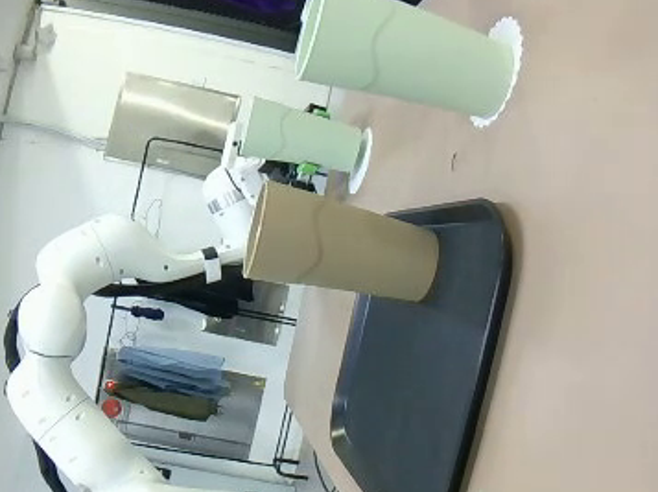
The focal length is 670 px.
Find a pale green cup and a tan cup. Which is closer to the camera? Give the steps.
Pale green cup: pixel (369, 43), depth ≈ 44.6 cm
Tan cup: pixel (308, 238), depth ≈ 53.1 cm
Compare the depths: 44.6 < 53.1
Closer: pale green cup
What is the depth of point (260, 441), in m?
4.42
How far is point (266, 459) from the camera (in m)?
4.43
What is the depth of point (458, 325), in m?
0.49
